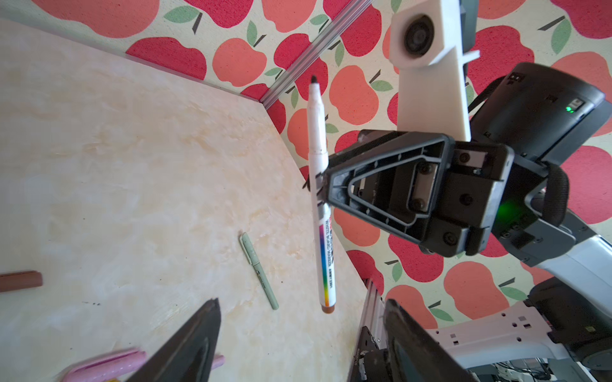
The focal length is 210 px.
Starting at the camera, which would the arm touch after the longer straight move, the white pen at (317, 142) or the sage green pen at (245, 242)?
the sage green pen
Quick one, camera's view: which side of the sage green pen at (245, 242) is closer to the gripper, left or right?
right
